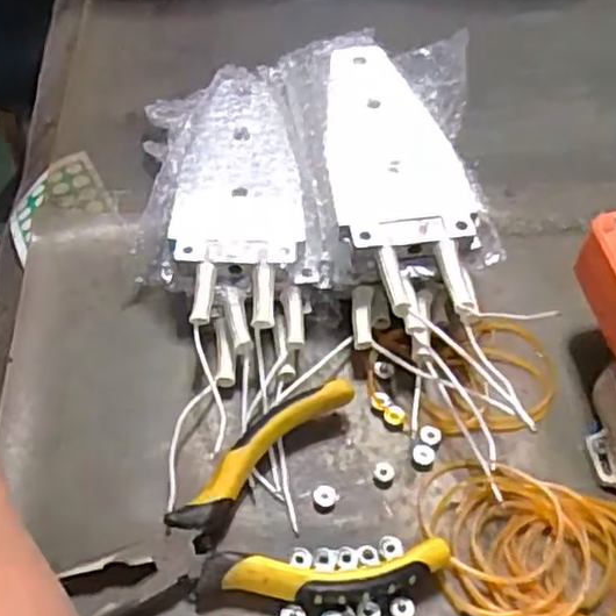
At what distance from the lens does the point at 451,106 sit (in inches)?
17.25

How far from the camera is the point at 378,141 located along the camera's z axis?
37.0 cm

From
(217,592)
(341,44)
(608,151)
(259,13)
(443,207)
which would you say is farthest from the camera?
(259,13)

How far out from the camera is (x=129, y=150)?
451 mm

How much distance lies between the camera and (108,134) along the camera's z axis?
1.559ft

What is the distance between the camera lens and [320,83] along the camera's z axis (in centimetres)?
40.2

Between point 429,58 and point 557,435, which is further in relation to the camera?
point 429,58

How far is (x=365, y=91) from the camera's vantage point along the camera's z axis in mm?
395

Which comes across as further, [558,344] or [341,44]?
[341,44]

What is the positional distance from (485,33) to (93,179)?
1.030 feet

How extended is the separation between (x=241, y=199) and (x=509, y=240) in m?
0.152

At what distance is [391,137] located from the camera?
37.2 centimetres

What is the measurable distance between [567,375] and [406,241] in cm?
9.9

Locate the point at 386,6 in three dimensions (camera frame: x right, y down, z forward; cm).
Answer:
(6.1, -24.3, 60.2)

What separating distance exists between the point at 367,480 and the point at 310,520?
31mm

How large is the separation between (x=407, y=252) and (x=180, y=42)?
27.9 centimetres

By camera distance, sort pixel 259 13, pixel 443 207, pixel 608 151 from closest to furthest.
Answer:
pixel 443 207, pixel 608 151, pixel 259 13

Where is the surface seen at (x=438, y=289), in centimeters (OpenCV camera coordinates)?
(6.2, -0.9, 36.9)

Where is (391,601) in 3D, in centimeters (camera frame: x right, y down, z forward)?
(3.0, 11.0, 28.7)

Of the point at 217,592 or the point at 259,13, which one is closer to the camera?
the point at 217,592

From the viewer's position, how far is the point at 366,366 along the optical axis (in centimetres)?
35.9

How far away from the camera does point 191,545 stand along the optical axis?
287 mm

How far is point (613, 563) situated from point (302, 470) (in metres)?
0.125
